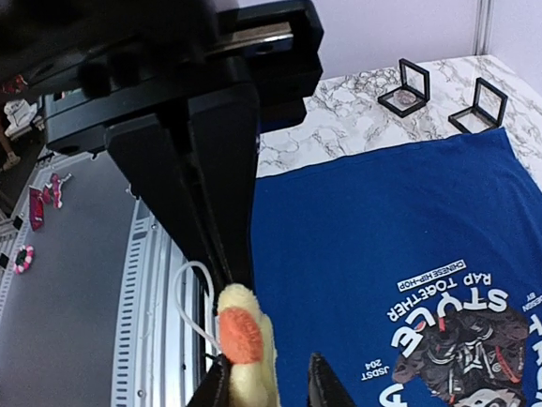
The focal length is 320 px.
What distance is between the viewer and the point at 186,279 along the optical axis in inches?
17.56

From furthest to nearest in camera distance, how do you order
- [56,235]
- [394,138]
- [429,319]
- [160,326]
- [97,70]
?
1. [56,235]
2. [394,138]
3. [160,326]
4. [429,319]
5. [97,70]

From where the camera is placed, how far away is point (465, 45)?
647 millimetres

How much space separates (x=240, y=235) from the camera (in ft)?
0.326

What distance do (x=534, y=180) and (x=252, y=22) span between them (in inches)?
20.37

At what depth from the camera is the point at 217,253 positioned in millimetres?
102

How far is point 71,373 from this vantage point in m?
0.378

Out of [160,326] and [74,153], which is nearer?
[74,153]

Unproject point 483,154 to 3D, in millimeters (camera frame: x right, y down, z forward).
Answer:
(344, -79, 436)

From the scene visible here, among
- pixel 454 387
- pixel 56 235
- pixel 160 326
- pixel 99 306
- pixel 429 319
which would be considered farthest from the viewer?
pixel 56 235

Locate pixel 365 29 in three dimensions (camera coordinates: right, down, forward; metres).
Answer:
(0.208, -0.380, 0.611)

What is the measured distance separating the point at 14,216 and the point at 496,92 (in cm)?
107.5

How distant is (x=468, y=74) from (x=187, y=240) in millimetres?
734

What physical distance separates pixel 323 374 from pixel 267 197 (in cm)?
41.1

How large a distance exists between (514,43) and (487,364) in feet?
2.228

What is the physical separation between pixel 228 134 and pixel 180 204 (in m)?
0.026

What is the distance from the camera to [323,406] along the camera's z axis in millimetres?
65

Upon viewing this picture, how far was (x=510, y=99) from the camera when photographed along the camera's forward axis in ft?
1.662

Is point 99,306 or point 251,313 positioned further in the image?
point 99,306

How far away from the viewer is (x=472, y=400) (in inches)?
9.72

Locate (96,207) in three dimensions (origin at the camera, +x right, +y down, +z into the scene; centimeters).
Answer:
(-36.3, 0.9, 59.9)

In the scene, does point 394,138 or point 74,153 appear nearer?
point 74,153

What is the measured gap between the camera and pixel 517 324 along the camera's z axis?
11.00 inches
